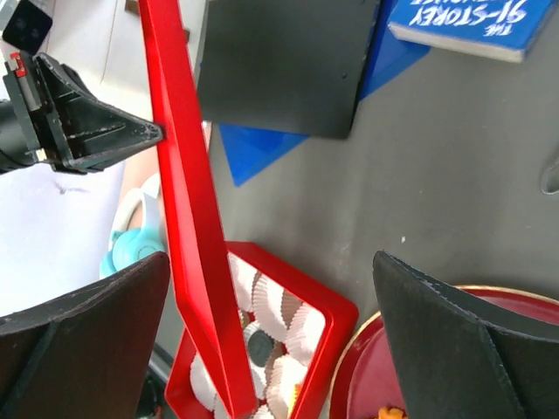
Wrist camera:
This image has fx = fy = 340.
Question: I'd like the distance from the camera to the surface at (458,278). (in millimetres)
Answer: 316 millimetres

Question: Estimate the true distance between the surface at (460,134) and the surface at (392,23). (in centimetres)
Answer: 13.6 centimetres

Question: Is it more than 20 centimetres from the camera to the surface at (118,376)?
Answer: nope

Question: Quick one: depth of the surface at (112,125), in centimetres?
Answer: 30.4 centimetres

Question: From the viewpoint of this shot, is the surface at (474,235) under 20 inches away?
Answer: yep

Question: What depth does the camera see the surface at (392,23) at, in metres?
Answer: 0.351 metres

